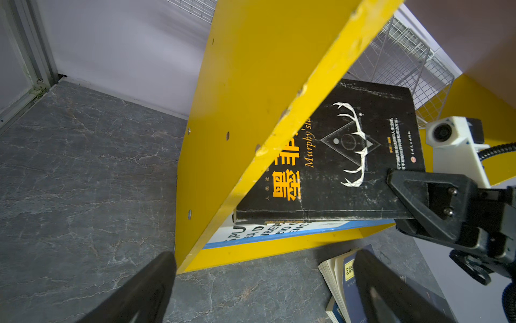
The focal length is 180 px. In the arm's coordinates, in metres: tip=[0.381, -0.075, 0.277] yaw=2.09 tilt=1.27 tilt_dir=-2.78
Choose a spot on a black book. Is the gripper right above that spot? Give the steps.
Black book: at (325, 178)
Going straight down, the gripper lands at: (177, 317)
Gap right in the image ≈ 0.071 m
Gap up in the image ≈ 0.077 m
Image right, in the arm's axes = (cos(yaw), sin(yaw)) = (cos(2.09), sin(2.09)) = (-0.496, 0.868)
Image up, in the arm's axes = (-sin(yaw), cos(yaw)) = (-0.868, -0.496)
Move = gap right · image right + gap up · image up = 0.071 · (-0.496, 0.868) + 0.077 · (-0.868, -0.496) = (-0.102, 0.023) m
New position = tip + move = (0.381, -0.075) + (-0.102, 0.023) = (0.279, -0.052) m
Distance to move = √((-0.102)² + 0.023²) = 0.105 m
Lined up (within 0.02 m)? 0.105 ≥ 0.02, so no
